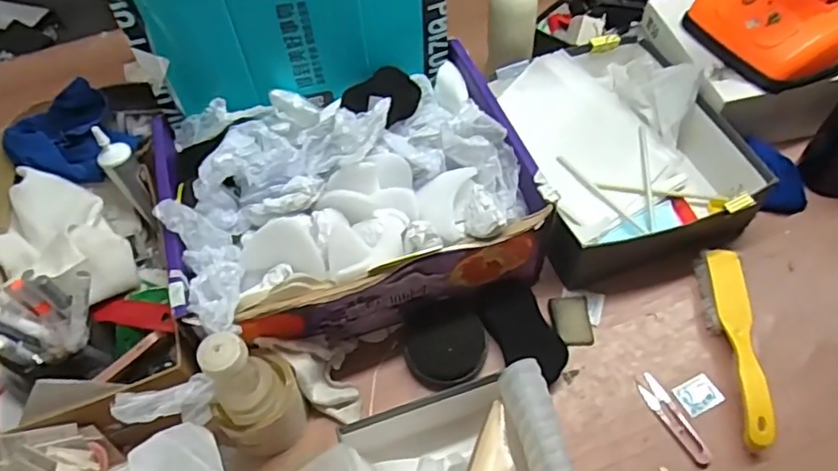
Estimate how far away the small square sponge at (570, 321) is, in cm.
73.4
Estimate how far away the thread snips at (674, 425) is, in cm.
66.6
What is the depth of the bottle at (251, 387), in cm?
60.5
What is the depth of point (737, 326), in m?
0.670
